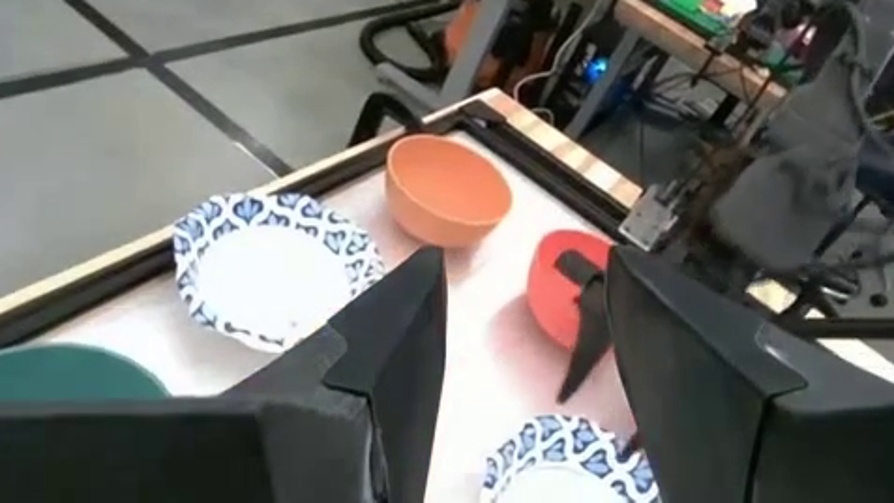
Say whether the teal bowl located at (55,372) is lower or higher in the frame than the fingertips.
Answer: In the frame, the teal bowl located at (55,372) appears lower than the fingertips.
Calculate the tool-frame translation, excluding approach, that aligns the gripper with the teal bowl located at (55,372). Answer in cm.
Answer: Move 27.2 cm to the left and 19.4 cm down.
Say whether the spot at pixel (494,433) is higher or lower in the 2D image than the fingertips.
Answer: In the 2D image, the spot at pixel (494,433) appears lower than the fingertips.
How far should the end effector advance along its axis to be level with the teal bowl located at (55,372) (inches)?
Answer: 8.4 in forward.
